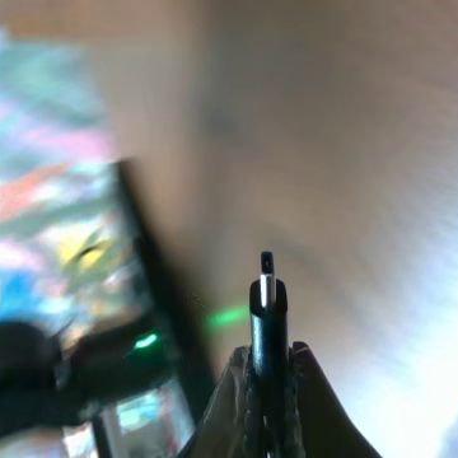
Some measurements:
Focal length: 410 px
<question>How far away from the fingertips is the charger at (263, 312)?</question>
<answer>23 mm.</answer>
